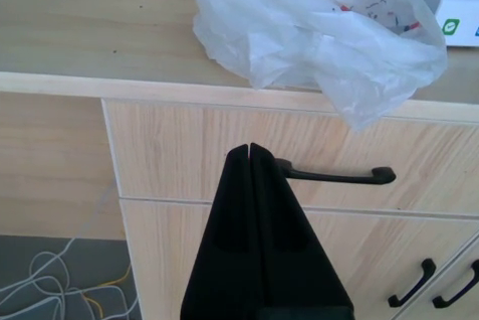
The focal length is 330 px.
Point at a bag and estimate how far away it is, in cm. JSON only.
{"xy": [342, 37], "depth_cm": 19.5}
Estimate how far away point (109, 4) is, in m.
0.381
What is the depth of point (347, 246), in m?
0.419
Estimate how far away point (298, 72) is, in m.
0.233
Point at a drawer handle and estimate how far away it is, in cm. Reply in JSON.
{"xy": [383, 177], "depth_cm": 32.2}
